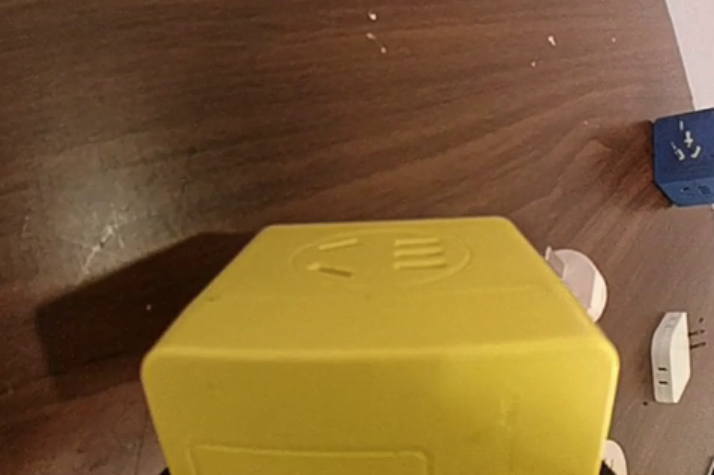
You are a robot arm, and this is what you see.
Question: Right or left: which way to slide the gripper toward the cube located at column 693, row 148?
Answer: Right, no doubt.

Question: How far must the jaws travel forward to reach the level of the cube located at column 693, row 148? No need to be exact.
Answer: About 26 cm, forward only.

